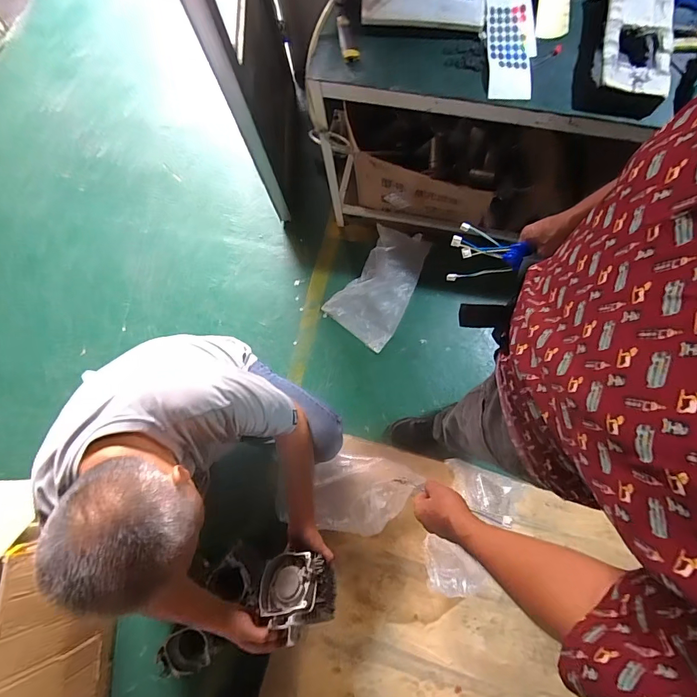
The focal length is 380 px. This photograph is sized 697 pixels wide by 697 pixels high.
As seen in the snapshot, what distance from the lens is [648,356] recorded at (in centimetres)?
21.6

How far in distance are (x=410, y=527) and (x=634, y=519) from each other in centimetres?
108.1

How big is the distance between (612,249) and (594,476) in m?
0.164

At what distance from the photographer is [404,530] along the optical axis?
1205 mm

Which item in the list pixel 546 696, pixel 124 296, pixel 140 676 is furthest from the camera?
pixel 124 296

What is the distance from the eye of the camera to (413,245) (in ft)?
4.898

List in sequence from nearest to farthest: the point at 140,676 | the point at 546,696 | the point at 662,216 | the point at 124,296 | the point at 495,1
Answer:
the point at 662,216
the point at 495,1
the point at 546,696
the point at 140,676
the point at 124,296

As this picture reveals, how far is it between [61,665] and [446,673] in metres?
1.014

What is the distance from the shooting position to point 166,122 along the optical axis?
1856mm

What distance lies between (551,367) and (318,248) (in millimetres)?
1474

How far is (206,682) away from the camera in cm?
132.3

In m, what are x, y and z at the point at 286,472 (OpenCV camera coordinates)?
(-0.148, 0.297, 0.953)

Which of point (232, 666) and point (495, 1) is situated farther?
point (232, 666)

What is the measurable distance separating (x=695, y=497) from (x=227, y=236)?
1.730 meters

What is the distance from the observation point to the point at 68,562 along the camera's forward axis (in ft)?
1.616

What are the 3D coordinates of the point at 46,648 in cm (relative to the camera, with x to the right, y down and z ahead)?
(-74.8, 74.3, 102.7)

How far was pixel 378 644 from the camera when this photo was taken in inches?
45.45

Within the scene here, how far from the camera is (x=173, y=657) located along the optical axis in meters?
1.142

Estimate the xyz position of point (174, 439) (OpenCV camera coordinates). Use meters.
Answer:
(-0.313, 0.163, 0.723)

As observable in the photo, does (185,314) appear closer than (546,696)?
No

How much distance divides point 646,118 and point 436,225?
0.716 metres

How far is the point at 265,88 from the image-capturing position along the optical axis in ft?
5.801

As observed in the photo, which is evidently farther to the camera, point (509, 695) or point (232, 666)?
point (232, 666)
